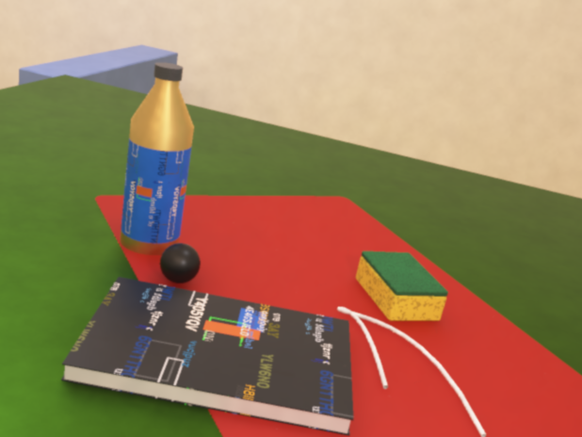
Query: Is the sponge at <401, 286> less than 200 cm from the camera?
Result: yes
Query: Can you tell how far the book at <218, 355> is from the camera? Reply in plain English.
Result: The camera is 59.7 cm from the book at <218, 355>.
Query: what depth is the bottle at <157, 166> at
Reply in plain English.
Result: It's roughly 75.1 cm from the lens.
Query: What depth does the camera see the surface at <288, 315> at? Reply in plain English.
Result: It's roughly 68.6 cm from the lens.
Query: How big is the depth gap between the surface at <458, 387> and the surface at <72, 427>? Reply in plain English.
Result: Around 13.9 cm, I think.
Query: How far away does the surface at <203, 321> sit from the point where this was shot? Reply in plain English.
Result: Estimated at 64.5 cm.
